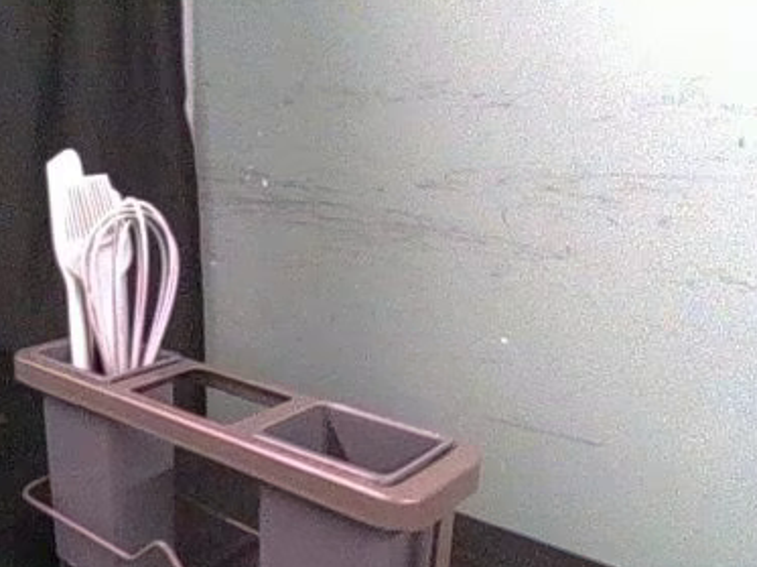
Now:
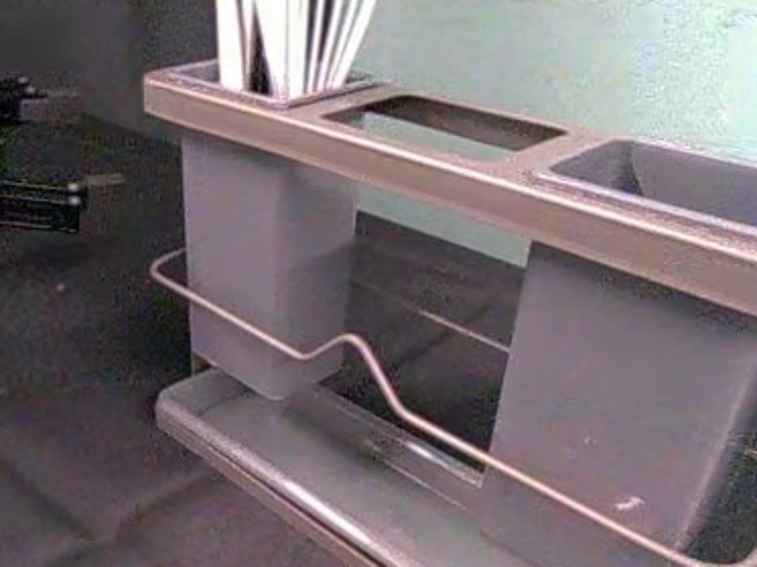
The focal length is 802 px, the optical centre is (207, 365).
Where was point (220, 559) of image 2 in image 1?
out of view
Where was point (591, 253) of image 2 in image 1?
[285, 485]
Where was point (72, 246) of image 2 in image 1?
out of view
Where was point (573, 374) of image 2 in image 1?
[297, 564]
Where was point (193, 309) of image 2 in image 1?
[56, 523]
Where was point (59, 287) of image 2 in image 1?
out of view
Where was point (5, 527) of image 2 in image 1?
out of view
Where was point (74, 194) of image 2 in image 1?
out of view
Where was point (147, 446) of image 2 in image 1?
out of view
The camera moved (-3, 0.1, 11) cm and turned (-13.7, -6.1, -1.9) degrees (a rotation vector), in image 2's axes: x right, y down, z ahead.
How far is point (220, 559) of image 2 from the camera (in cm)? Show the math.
Same point in image 1: out of view, so can't triangulate
Depth ≈ 31.7 cm
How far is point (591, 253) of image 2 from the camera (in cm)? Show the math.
Same point in image 1: (285, 485)
Lens distortion: small
Corrected for the turn = (285, 485) rotated by (13.7, 6.1, 1.9) degrees = (371, 296)
Shift in x = 371 - 591 = -220 px
Pixels from centre = 371 - 207 = 164 px
Depth = (focal length · move right - pixels from centre · move ahead) / shift = (802 · (-3) - 164 · 11) / (-220) = (-2406 - 1804) / (-220) = -4210 / (-220) = 19.1 cm
